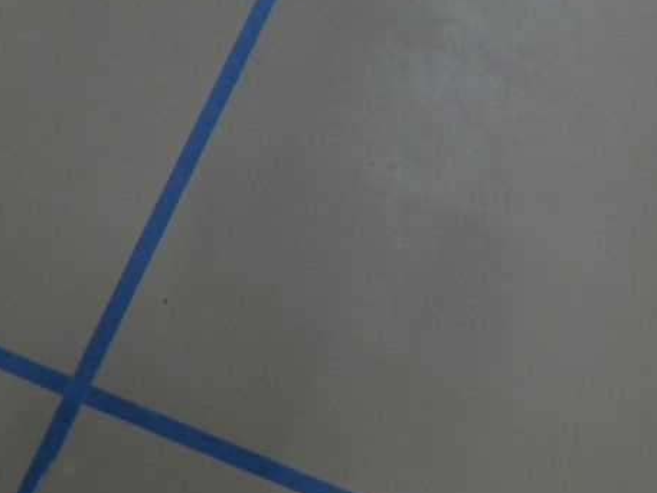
1. please estimate depth for the surface at (376, 237)
Use cm. Answer in JSON.
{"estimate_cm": 35.2}
2. Kindly provide the distance between the surface at (376, 237) and the surface at (62, 98). Use cm. Answer in JSON.
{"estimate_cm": 18.0}
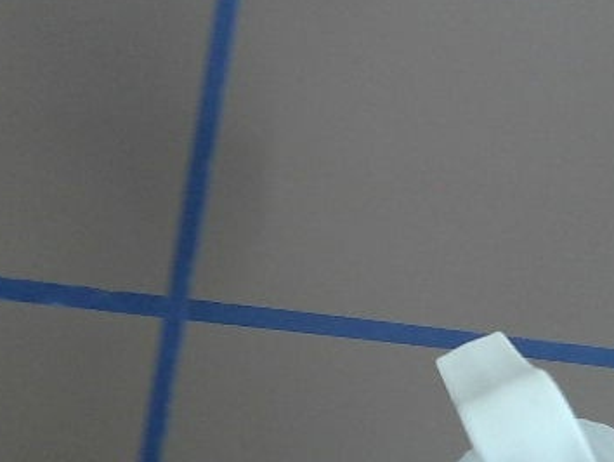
3. please estimate depth for the surface at (212, 105)
Use cm. Answer in JSON.
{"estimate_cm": 36.7}
4. Kindly provide the distance between the surface at (574, 329) and the surface at (56, 442). Use cm. Answer in JSON.
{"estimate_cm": 24.6}
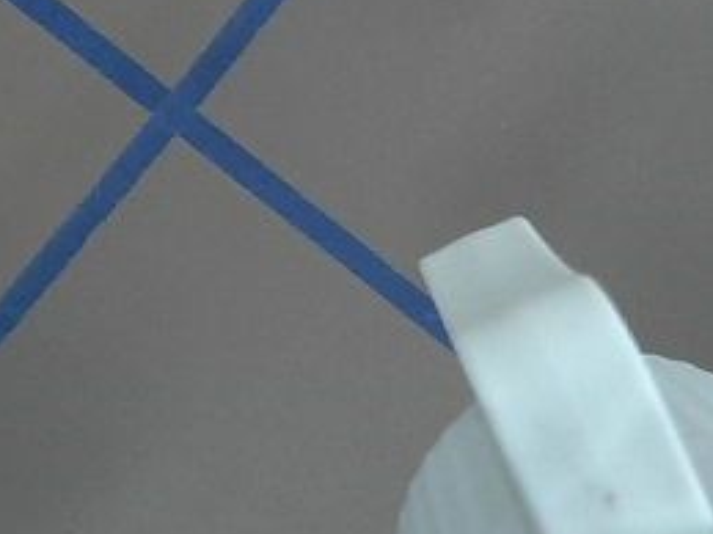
5. please estimate depth for the surface at (130, 94)
Use cm. Answer in JSON.
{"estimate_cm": 40.1}
6. Kindly provide the distance between the surface at (260, 441) and the surface at (130, 94). Use cm. Answer in JSON.
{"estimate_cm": 12.2}
